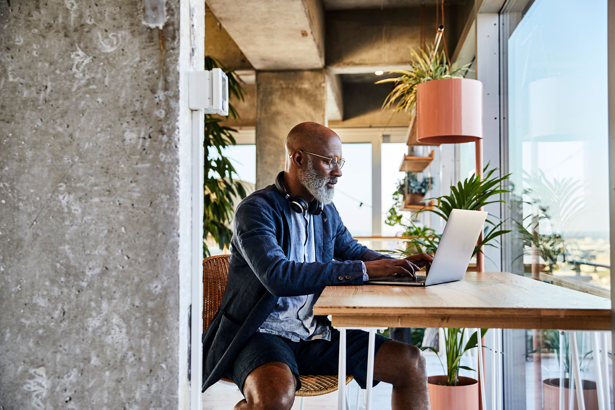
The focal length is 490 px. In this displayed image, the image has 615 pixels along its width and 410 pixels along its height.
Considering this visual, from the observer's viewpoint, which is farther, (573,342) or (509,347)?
(509,347)

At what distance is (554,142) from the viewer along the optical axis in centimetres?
215

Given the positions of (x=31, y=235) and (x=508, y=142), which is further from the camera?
(x=508, y=142)

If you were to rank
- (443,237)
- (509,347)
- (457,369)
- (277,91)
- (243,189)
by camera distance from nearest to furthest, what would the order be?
1. (443,237)
2. (457,369)
3. (509,347)
4. (243,189)
5. (277,91)

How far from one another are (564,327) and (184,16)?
113 cm

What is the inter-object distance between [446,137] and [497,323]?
67.8 inches

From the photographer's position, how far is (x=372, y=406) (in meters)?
2.82

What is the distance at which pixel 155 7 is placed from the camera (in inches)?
44.5

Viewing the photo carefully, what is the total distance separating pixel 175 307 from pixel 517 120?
2354 mm

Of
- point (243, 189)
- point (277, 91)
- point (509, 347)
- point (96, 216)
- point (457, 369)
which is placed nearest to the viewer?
point (96, 216)

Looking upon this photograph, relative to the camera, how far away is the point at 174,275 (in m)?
1.11

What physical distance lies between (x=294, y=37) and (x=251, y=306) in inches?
127

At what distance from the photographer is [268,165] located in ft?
16.8

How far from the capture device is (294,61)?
4.91 meters

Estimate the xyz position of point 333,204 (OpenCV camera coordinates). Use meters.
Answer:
(0.11, 0.00, 2.12)

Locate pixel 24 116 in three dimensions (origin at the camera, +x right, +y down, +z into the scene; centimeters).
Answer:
(-67, -21, 115)

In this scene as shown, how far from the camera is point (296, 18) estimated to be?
12.6 ft

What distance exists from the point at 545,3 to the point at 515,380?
1.98m

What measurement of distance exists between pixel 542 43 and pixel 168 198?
2.02 meters

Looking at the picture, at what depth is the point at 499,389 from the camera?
212 cm

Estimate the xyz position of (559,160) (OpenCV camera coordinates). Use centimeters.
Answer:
(108, -19, 208)

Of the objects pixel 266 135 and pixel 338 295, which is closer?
pixel 338 295

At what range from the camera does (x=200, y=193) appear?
1.20m
